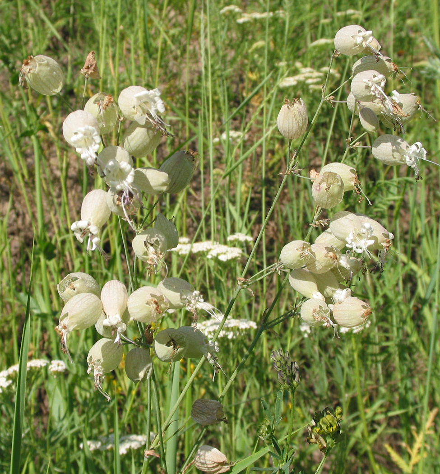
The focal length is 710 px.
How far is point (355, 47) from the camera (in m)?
0.26
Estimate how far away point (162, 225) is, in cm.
23.6
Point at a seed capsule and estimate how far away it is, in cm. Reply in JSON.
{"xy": [42, 74], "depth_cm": 24.8}
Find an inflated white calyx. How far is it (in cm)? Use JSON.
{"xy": [78, 316], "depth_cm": 23.0}
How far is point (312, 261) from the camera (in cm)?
24.8
